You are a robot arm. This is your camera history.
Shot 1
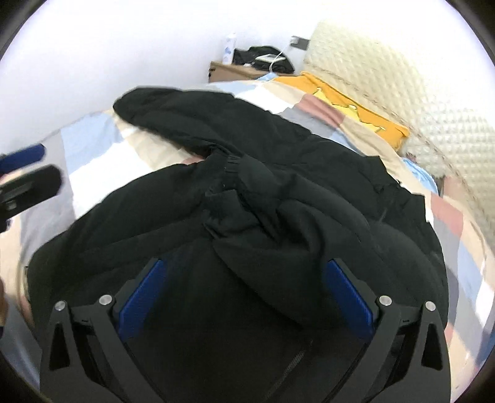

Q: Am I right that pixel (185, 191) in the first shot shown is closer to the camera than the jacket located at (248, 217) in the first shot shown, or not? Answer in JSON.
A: {"answer": false}
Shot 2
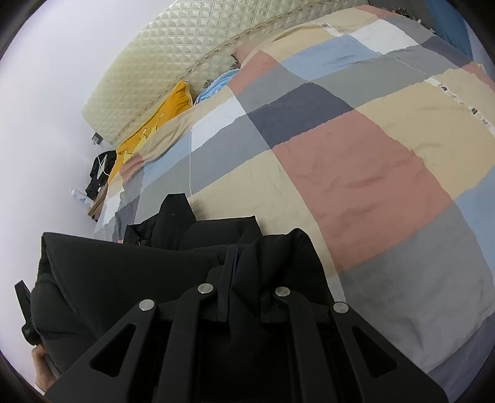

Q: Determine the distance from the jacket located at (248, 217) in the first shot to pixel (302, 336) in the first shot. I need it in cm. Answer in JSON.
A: {"answer_cm": 13.3}
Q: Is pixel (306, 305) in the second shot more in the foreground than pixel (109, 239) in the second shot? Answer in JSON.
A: {"answer": true}
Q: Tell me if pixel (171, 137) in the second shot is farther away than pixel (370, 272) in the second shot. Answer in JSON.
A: {"answer": true}
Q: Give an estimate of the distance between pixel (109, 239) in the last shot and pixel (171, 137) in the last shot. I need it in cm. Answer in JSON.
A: {"answer_cm": 46.0}
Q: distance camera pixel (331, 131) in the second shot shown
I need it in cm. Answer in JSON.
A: {"answer_cm": 27.4}
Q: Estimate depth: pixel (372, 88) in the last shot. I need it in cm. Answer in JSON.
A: {"answer_cm": 26.4}
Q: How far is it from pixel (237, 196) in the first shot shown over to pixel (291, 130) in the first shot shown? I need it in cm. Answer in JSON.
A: {"answer_cm": 27.4}
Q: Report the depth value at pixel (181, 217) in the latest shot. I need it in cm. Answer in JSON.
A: {"answer_cm": 28.1}
